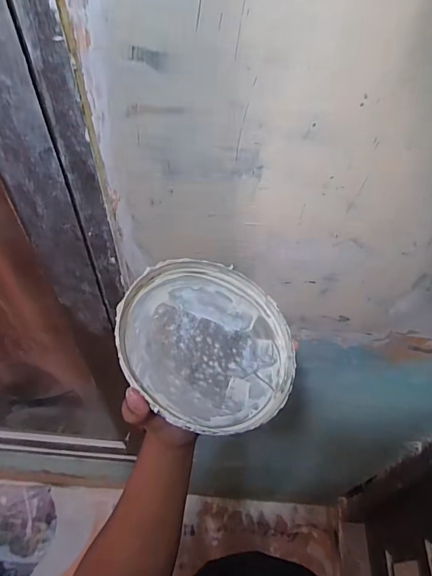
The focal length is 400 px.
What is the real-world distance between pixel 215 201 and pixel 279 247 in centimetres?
9.2

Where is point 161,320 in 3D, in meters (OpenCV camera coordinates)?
(-0.045, 0.027, 0.334)

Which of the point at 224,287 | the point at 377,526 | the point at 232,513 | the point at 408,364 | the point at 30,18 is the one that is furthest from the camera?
the point at 232,513

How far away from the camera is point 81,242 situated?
477mm

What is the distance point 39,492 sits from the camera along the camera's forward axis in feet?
4.545

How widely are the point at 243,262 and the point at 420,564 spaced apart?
3.240ft

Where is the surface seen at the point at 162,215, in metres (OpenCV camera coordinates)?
(-0.056, -0.076, 0.420)

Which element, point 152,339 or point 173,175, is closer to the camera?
point 152,339

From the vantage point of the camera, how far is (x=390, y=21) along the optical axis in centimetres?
27.0

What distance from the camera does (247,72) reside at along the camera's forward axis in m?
0.301

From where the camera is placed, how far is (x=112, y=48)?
0.968 ft

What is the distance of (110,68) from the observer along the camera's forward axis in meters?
0.307

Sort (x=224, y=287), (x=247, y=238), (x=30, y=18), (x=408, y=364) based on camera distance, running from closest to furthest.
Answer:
1. (x=30, y=18)
2. (x=224, y=287)
3. (x=247, y=238)
4. (x=408, y=364)

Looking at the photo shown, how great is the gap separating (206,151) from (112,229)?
147mm

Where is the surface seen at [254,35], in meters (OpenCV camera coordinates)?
(0.027, -0.178, 0.282)

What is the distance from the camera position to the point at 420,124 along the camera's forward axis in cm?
32.2

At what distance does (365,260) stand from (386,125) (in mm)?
160

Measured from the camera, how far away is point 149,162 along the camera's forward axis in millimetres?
371

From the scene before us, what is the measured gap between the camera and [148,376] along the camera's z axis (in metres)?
0.302

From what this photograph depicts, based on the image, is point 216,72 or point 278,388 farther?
point 278,388

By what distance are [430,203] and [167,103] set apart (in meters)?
0.260

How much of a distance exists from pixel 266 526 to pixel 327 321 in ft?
3.700

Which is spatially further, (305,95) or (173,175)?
(173,175)
